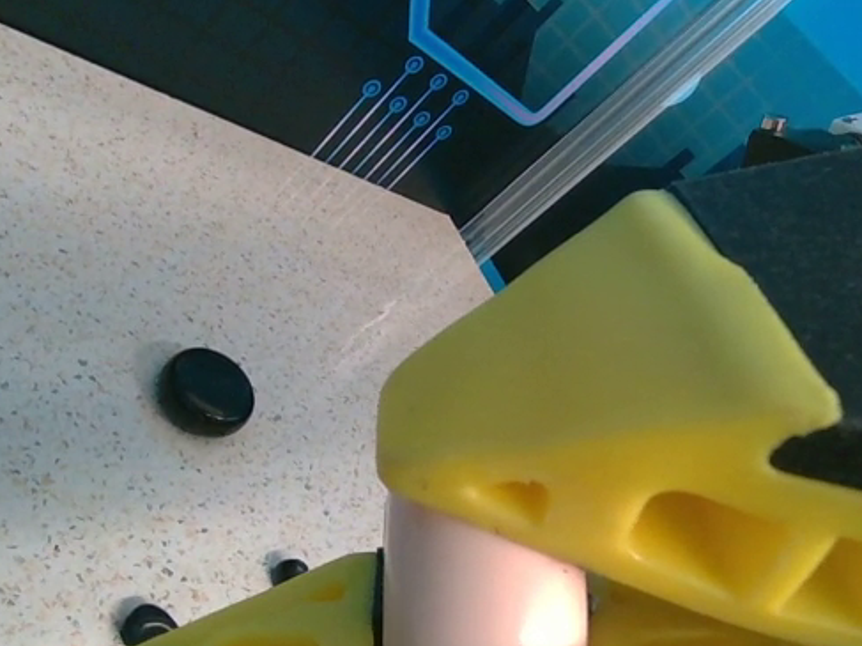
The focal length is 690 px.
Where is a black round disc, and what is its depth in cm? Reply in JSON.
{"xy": [206, 392], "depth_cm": 33.8}
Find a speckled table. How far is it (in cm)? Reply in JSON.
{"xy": [59, 276], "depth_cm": 33.7}
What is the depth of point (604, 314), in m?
0.061
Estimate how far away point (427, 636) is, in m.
0.063
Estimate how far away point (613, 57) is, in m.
0.721
